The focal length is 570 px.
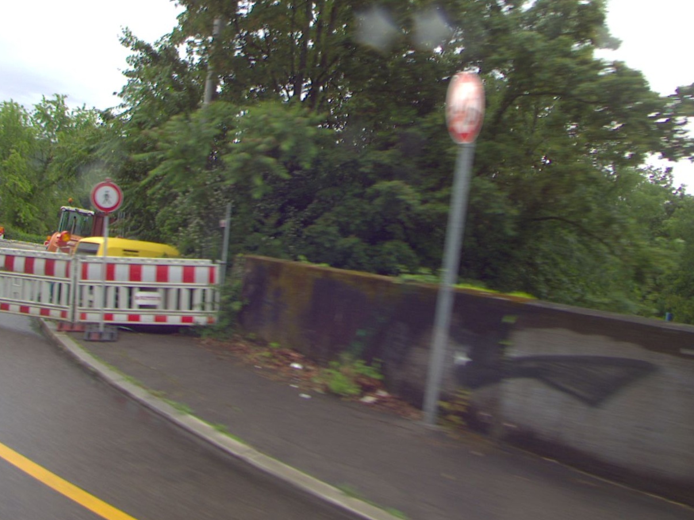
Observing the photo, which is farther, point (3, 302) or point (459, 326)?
point (3, 302)

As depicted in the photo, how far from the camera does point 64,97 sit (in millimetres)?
48933

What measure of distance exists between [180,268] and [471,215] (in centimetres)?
612

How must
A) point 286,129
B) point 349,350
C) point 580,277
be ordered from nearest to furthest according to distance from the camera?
1. point 349,350
2. point 286,129
3. point 580,277

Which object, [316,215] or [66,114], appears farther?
[66,114]

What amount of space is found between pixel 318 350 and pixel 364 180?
17.0ft

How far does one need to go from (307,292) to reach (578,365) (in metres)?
3.42

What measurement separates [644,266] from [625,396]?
18.9ft

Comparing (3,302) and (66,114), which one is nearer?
(3,302)

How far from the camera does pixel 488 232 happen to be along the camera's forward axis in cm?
1171

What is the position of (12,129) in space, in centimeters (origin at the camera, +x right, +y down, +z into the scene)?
(-2807, -1055, 4495)

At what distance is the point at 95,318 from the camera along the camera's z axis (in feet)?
26.8

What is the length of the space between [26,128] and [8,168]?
5432 millimetres

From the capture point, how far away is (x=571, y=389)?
186 inches

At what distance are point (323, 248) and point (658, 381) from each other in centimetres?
761

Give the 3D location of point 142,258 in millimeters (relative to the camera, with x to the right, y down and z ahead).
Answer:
(-3639, -22, 9764)

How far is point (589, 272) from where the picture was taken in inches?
537

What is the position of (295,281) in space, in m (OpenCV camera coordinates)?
(-0.68, 0.27, 7.38)

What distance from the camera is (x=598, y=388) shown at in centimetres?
461

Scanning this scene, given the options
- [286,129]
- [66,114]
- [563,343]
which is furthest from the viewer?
[66,114]

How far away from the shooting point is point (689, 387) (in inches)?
169

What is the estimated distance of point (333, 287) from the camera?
679 centimetres

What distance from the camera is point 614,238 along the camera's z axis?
33.8 ft
